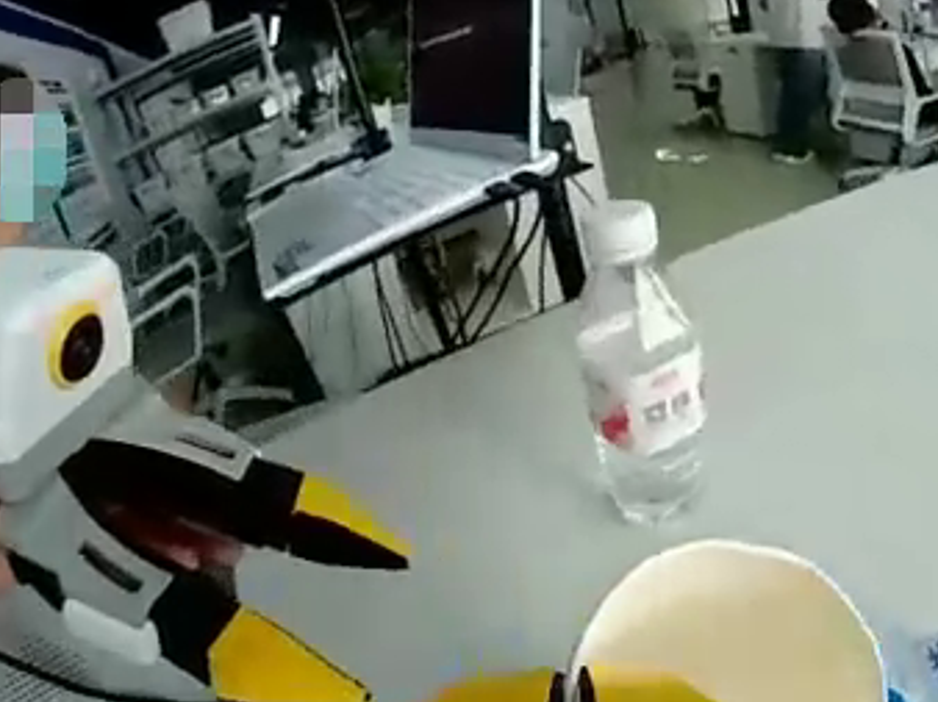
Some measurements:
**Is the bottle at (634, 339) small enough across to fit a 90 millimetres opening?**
Yep

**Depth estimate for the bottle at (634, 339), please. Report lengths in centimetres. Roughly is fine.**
25 centimetres

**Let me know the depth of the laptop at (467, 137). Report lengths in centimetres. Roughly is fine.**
54 centimetres

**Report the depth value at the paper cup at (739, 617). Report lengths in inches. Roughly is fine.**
5 inches

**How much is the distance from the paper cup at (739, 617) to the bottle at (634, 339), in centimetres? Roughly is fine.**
15 centimetres

